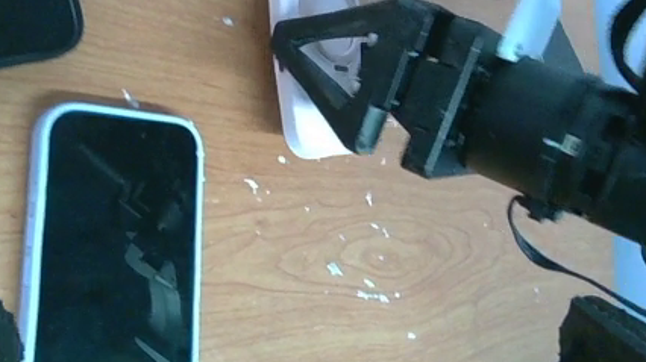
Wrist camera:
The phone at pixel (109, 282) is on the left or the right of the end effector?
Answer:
left
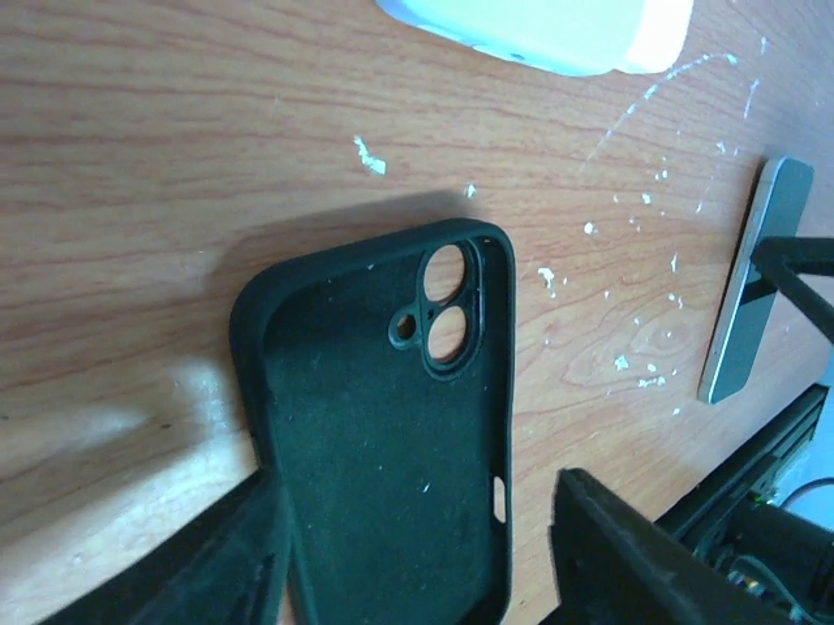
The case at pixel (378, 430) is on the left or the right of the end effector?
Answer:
left
